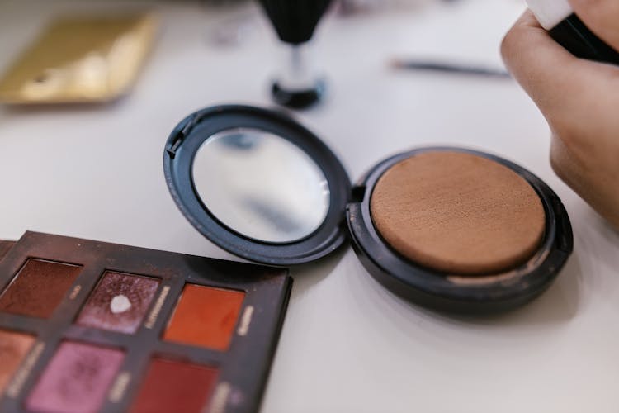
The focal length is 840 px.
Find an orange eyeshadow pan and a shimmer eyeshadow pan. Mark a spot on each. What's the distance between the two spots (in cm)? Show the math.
Orange eyeshadow pan: at (205, 317), depth ≈ 25.7 cm
Shimmer eyeshadow pan: at (119, 302), depth ≈ 25.9 cm
Offset in the image plane ≈ 2.7 cm
Depth offset = 25.9 - 25.7 = 0.2 cm
Straight-line distance = sqrt(offset in the image plane^2 + depth offset^2) = sqrt(2.7^2 + 0.2^2) = 2.7 cm
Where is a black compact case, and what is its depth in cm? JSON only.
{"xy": [358, 218], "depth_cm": 27.4}
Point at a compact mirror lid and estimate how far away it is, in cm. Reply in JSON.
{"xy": [257, 183], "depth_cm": 29.2}
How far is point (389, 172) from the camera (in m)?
0.286
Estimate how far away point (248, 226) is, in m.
0.275
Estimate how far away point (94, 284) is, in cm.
26.4
